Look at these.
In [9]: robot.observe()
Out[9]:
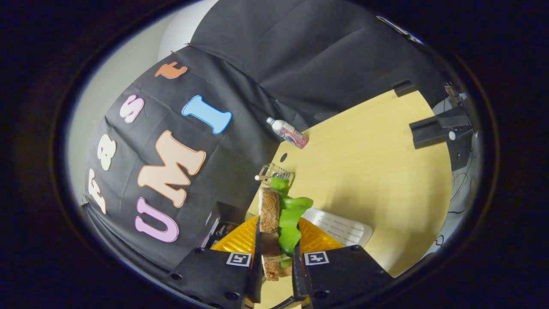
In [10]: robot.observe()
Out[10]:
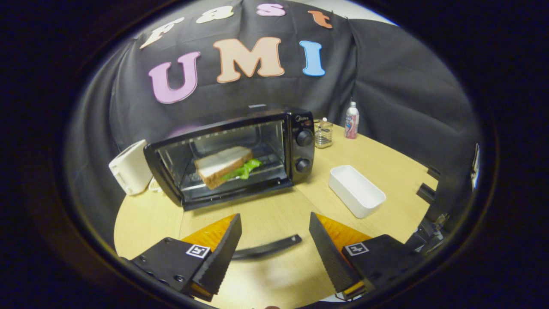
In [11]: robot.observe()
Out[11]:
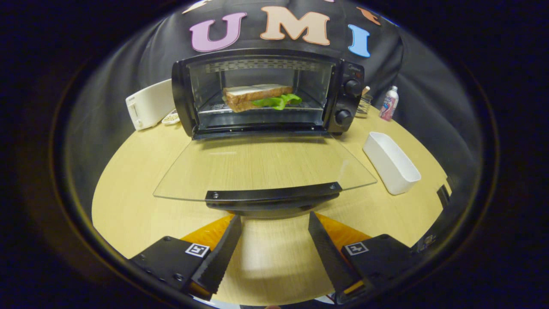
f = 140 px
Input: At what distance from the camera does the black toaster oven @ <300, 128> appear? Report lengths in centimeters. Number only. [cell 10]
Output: 24.8
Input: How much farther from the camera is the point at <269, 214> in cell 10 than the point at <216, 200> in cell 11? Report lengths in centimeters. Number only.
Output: 13.8
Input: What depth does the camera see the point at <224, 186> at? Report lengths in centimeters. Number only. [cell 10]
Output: 26.2
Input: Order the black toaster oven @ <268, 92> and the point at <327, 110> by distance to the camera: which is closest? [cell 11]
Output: black toaster oven @ <268, 92>
